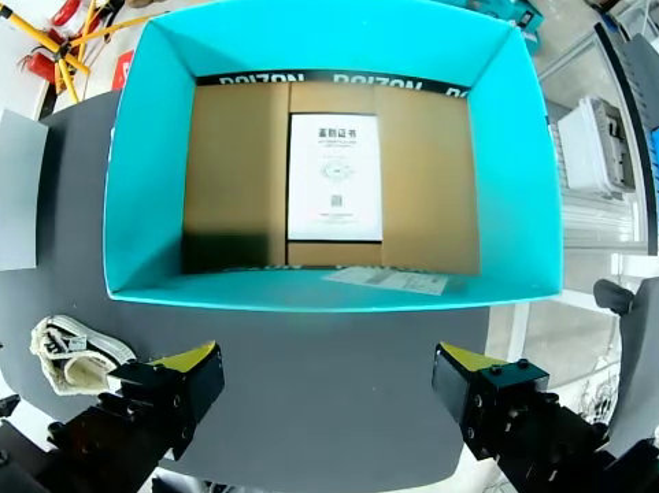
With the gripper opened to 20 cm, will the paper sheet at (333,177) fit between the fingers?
yes
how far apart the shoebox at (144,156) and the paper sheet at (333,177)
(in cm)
My estimate is 22.1 cm.
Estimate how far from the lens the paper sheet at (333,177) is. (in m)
Somewhere near 0.348 m.
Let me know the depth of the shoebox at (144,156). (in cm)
Approximately 24.1 cm.
